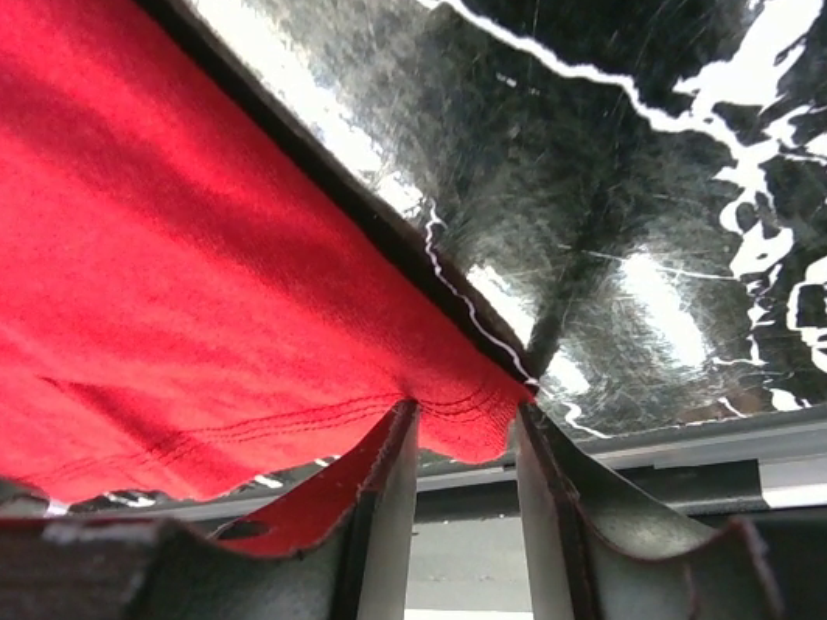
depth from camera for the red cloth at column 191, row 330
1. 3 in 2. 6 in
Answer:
2. 6 in
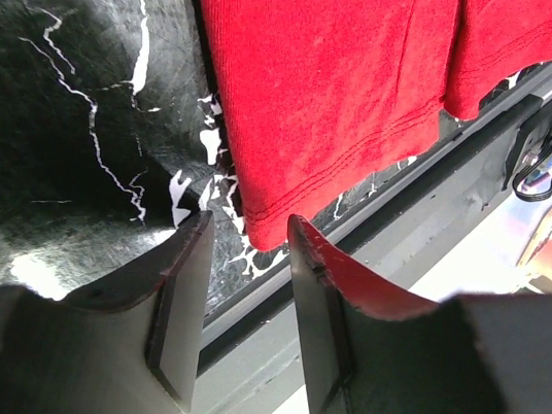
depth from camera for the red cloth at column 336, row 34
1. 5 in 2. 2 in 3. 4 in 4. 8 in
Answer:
1. 5 in
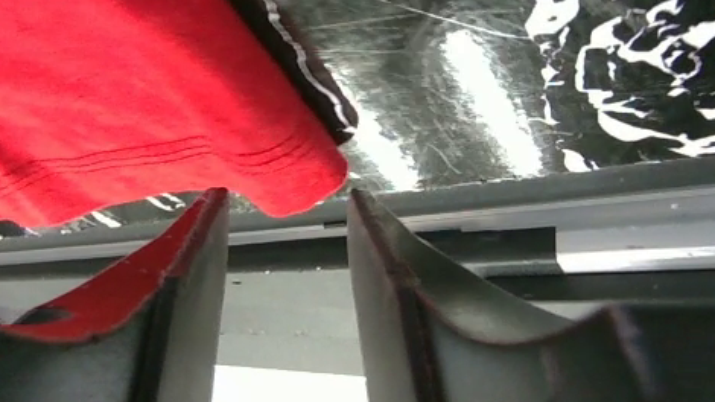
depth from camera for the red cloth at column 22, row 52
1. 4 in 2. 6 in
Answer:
2. 6 in
